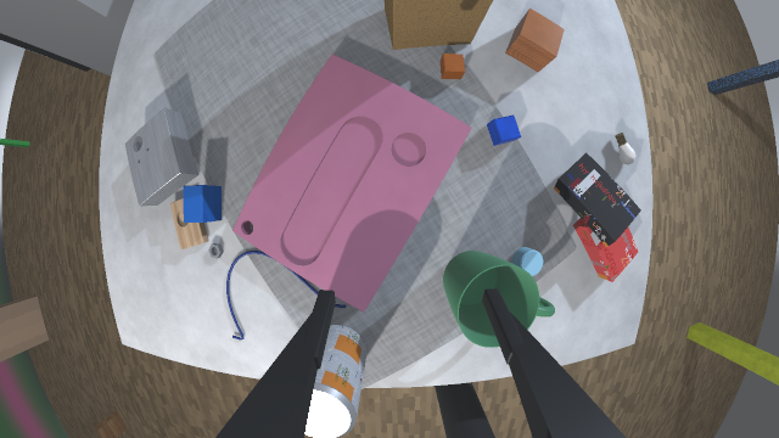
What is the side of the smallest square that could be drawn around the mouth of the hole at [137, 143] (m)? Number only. 0.021
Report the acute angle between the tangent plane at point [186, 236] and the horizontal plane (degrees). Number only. 0
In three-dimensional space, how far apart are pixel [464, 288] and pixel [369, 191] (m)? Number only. 0.130
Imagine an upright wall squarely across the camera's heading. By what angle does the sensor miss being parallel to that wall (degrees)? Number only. 86
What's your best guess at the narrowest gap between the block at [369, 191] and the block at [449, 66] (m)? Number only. 0.040
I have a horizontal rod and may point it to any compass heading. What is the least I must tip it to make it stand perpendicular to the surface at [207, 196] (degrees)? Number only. 2
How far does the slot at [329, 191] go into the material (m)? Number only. 0.005
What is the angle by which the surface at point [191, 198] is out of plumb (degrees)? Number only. 90
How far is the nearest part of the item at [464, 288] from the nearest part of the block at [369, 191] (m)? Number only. 0.052
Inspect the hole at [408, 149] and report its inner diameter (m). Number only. 0.034
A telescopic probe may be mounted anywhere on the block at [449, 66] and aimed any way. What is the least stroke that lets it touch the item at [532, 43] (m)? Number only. 0.065
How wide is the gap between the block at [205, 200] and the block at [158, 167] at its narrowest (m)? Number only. 0.017
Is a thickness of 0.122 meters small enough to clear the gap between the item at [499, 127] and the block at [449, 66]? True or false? false
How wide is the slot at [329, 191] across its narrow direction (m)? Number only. 0.045
